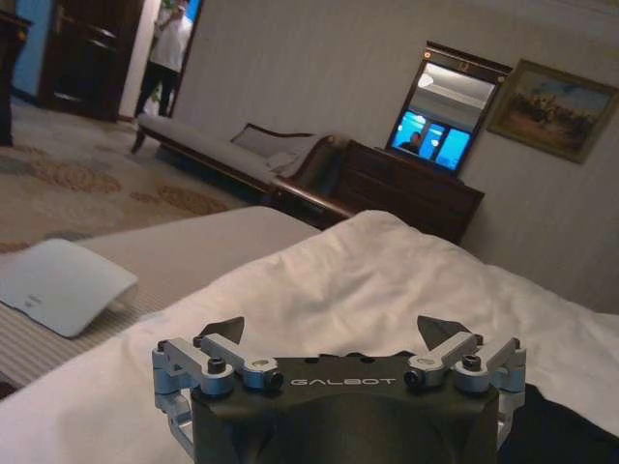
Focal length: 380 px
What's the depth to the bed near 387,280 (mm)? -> about 846 mm
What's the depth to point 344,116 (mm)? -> about 3661 mm
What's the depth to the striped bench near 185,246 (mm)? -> about 1072 mm
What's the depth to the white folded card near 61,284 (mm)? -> about 629 mm
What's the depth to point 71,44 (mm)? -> about 3774 mm
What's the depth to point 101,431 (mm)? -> about 262 mm
